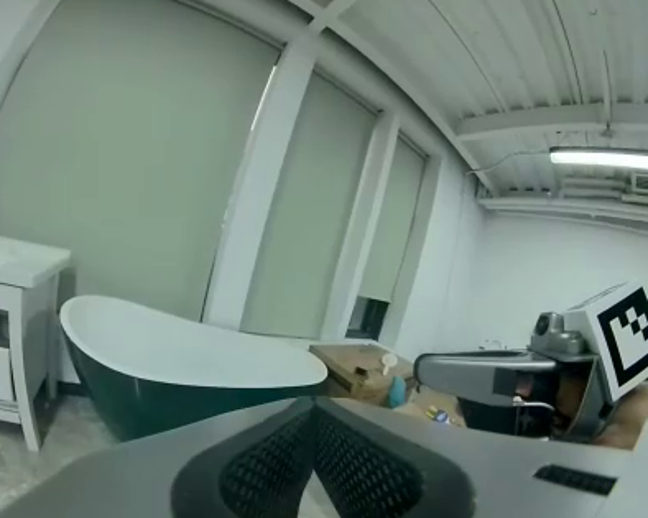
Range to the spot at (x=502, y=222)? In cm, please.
319.3 cm
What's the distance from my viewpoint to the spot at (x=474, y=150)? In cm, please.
261.0 cm
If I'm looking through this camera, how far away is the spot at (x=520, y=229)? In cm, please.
299.9 cm
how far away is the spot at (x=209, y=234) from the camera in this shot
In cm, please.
146.2 cm
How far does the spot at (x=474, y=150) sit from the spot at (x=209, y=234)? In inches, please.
117.0 in
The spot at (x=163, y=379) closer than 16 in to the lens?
no
